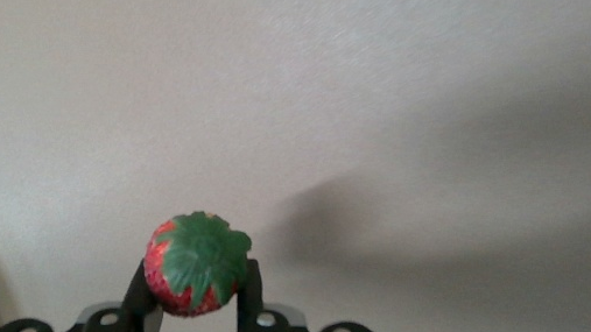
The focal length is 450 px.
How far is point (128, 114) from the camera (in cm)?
24.3
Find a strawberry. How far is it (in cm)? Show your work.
Pixel: (196, 256)
Opposite edges: (186, 316), (204, 212)
Apparent span = √((204 - 186)² + (316 - 212)²) = 106 px
Real span ≈ 3.1 cm
Depth = focal length × real span / apparent span = 450 × 3.1 / 106 = 13.2 cm
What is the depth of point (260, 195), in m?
0.21
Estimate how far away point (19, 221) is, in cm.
30.8
